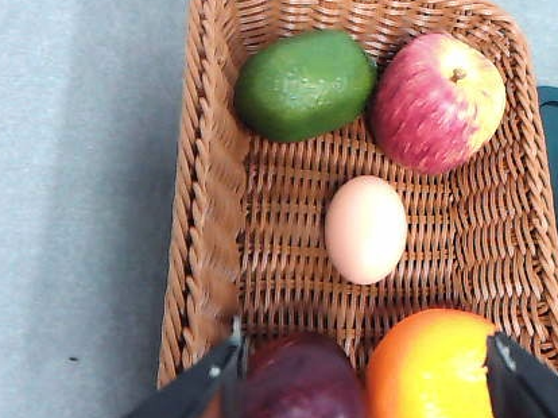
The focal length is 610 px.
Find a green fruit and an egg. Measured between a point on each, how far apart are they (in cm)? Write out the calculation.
Green fruit: at (305, 85), depth ≈ 31.1 cm
Egg: at (364, 220), depth ≈ 31.3 cm
Offset across the image ≈ 7.5 cm
Depth offset = 31.3 - 31.1 = 0.2 cm
Total distance = √(offset across the image² + depth offset²) = √(7.5² + 0.2²) = 7.5 cm
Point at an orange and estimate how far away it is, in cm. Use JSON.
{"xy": [427, 394], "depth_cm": 27.3}
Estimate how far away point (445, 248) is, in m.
0.369
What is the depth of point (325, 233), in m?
0.327
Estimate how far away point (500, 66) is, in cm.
37.9
